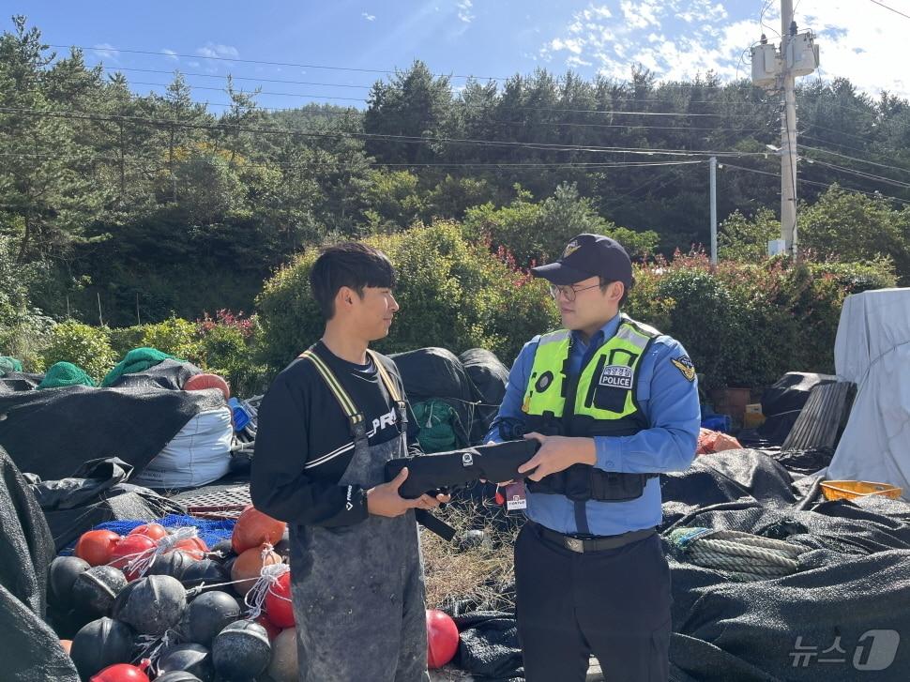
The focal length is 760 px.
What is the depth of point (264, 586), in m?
3.812
